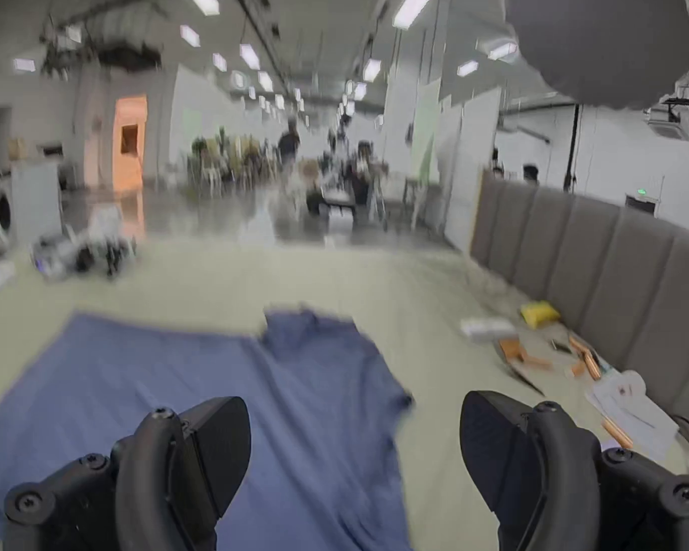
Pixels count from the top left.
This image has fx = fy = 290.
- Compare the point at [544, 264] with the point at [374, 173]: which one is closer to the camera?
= point at [544, 264]
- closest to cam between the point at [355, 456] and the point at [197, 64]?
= point at [355, 456]
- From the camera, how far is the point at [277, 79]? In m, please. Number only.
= 5.86
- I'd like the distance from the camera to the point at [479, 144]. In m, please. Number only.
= 2.50
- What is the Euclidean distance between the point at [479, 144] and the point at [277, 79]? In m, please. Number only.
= 5.74
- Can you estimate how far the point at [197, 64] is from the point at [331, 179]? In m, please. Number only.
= 5.32
